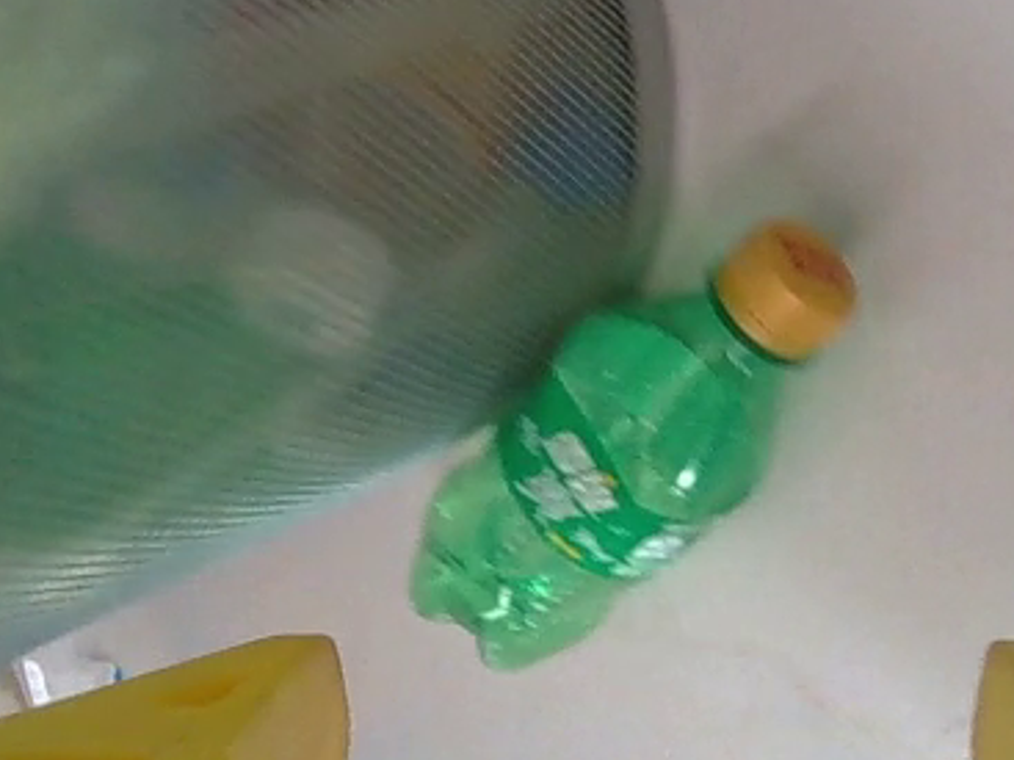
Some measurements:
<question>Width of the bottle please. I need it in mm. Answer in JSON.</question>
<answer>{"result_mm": 58}</answer>
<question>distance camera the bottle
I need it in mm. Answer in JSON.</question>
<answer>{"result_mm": 260}</answer>
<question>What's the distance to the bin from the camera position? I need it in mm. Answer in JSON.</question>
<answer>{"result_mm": 180}</answer>
